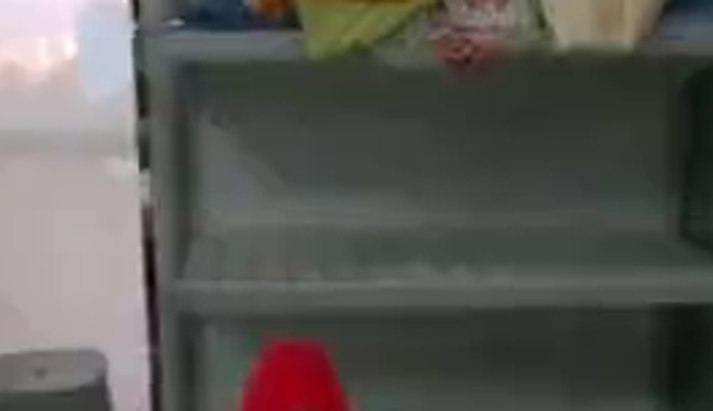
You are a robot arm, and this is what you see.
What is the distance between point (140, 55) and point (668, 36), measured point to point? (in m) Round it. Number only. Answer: 0.7
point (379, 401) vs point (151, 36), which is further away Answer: point (379, 401)
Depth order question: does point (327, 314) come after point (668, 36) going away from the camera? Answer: yes
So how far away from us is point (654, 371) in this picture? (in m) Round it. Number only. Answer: 1.8
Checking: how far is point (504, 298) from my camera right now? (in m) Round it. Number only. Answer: 1.4
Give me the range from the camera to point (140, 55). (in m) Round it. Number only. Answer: 1.2
